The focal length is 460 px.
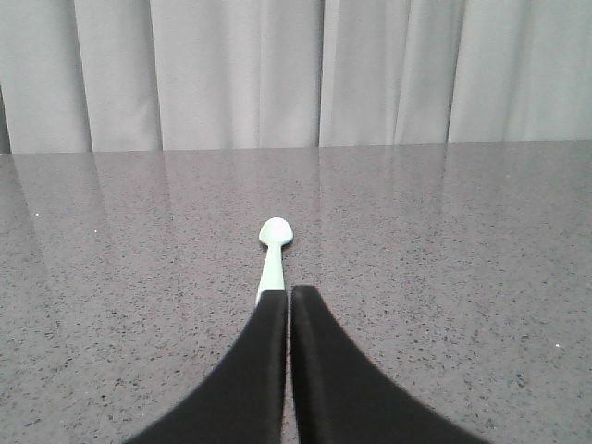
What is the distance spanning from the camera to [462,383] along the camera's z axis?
10.67 inches

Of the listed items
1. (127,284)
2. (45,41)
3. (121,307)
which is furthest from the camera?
(45,41)

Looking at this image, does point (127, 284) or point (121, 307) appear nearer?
point (121, 307)

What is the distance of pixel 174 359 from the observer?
29.6cm

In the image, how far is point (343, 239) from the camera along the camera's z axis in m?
0.457

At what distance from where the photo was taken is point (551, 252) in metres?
0.424

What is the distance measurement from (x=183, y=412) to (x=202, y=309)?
287mm

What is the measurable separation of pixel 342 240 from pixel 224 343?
0.182 m

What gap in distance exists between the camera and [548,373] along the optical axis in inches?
10.95

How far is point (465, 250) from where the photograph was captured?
0.429 meters

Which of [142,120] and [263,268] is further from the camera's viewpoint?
[142,120]

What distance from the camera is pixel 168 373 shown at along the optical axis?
0.930 feet

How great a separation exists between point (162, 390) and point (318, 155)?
531 mm

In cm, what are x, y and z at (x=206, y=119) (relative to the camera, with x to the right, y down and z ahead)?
(-13.4, -14.4, 79.5)

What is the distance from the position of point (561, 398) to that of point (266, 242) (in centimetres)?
25.4

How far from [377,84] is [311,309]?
740 millimetres

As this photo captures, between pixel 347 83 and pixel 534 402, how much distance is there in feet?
1.986

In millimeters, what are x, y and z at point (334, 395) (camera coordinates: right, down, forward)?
(8, 30, 72)

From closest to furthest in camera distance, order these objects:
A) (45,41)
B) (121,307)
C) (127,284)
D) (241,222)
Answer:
(121,307) < (127,284) < (241,222) < (45,41)

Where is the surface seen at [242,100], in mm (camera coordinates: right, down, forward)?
(-71, -177, 790)

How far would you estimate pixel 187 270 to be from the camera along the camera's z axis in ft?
1.324

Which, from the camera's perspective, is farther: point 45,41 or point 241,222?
point 45,41

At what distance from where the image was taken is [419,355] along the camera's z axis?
29.4 cm
